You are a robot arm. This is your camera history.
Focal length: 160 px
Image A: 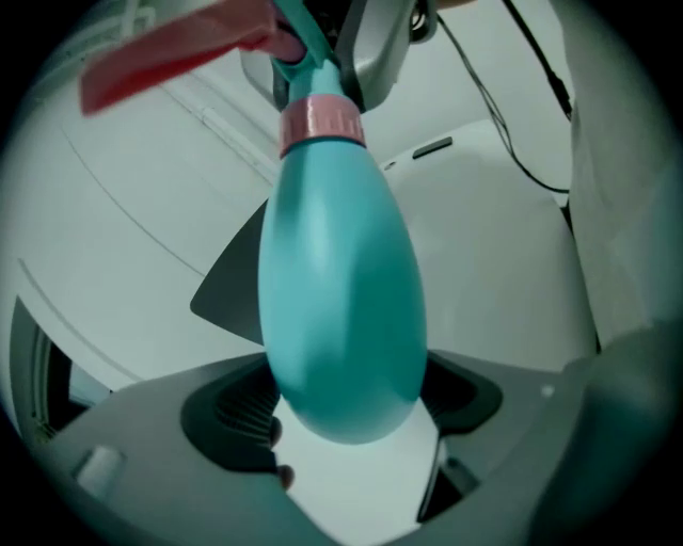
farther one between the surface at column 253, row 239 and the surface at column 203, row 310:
the surface at column 253, row 239
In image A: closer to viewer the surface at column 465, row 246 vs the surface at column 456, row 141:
the surface at column 465, row 246
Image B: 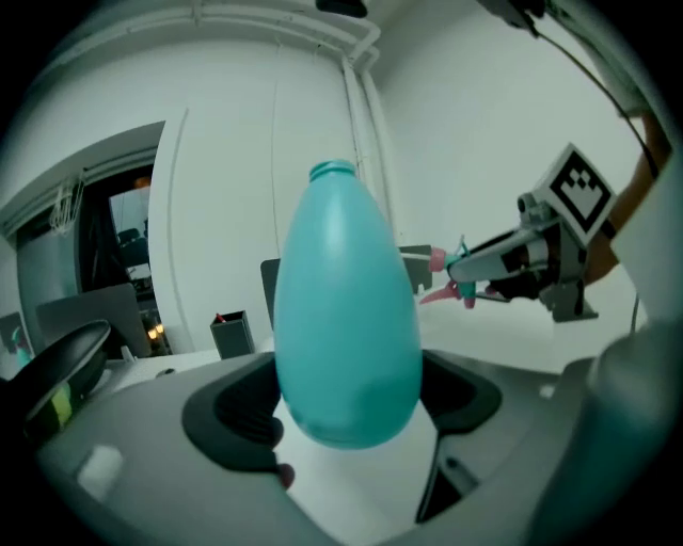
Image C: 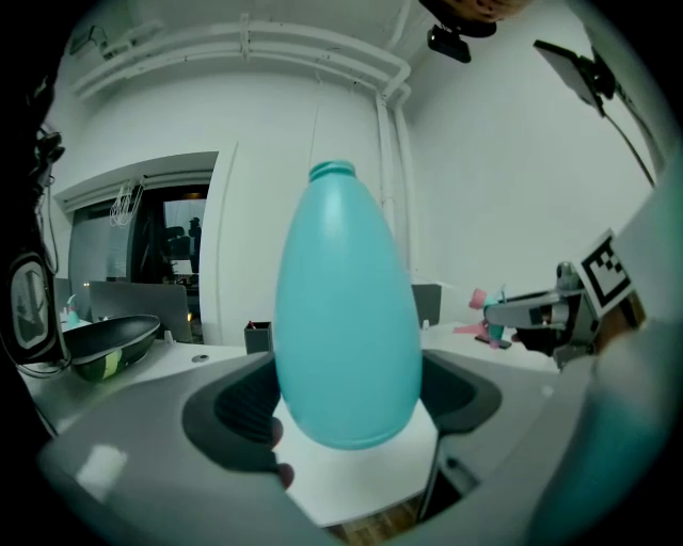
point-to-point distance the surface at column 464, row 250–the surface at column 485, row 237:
14 cm
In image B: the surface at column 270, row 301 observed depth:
46 cm
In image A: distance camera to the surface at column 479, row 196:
24 cm
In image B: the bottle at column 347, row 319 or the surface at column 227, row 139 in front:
the bottle at column 347, row 319
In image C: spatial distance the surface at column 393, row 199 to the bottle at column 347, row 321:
109 cm
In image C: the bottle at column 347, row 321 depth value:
5 cm
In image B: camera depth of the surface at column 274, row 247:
69 cm
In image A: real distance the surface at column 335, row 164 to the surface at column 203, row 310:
42 cm
